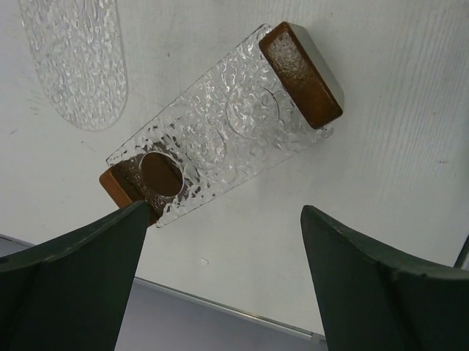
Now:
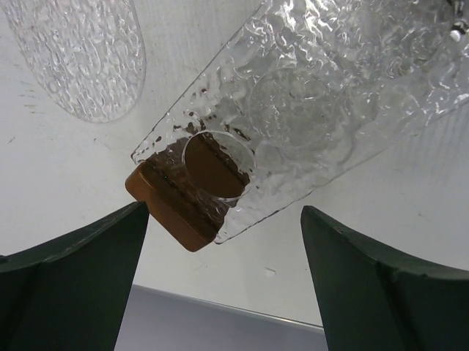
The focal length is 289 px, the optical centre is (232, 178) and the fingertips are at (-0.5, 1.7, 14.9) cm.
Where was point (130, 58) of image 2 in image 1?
[116, 89]
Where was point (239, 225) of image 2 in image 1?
[172, 215]
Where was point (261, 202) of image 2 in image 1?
[185, 201]
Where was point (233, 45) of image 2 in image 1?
[173, 105]
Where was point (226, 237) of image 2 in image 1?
[164, 223]
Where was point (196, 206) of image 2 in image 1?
[145, 199]
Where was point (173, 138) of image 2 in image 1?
[134, 153]
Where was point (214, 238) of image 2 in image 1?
[155, 222]
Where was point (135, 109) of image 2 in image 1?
[116, 124]
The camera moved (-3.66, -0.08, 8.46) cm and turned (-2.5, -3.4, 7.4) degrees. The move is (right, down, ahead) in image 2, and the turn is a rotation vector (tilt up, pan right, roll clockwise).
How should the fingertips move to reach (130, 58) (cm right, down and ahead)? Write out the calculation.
Match in image 1: (116, 89)
Lens distortion: small
Corrected for the turn = (116, 89) rotated by (2.5, 3.4, -7.4) degrees = (123, 92)
Disparity in y = 92 - 58 = 34 px
Pixels from centre = 92 - 178 = -86 px
Depth = (focal length * move down - pixels from centre * move ahead) / disparity = (289 * (-0.08) - (-86) * 8.46) / 34 = (-23.12 - (-727.56)) / 34 = 704.44 / 34 = 20.7 cm
Right of the camera = (x - centre x) * depth / focal length = (130 - 232) * 20.7 / 289 = -7.3 cm
Down from the camera = (y - centre y) * depth / focal length = (58 - 178) * 20.7 / 289 = -8.6 cm
From the fingertips = (right, down, depth) - fingertips = (-7.3, -8.6, 20.7) - (-0.5, 1.7, 14.9) = (-6.8, -10.3, 5.8) cm
Between the fingers? no
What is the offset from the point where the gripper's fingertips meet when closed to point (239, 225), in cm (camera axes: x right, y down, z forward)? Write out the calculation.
Match in image 1: (172, 215)
Lens distortion: small
Corrected for the turn = (172, 215) rotated by (2.5, 3.4, -7.4) degrees = (194, 208)
Disparity in x = 194 - 239 = -45 px
Pixels from centre = 194 - 232 = -38 px
Depth = (focal length * move right - pixels from centre * move ahead) / disparity = (289 * (-3.66) - (-38) * 8.46) / (-45) = (-1057.74 - (-321.48)) / (-45) = -736.26 / (-45) = 16.4 cm
Right of the camera = (x - centre x) * depth / focal length = (239 - 232) * 16.4 / 289 = 0.4 cm
Down from the camera = (y - centre y) * depth / focal length = (225 - 178) * 16.4 / 289 = 2.7 cm
From the fingertips = (right, down, depth) - fingertips = (0.4, 2.7, 16.4) - (-0.5, 1.7, 14.9) = (0.9, 1.0, 1.5) cm
Between the fingers? maybe
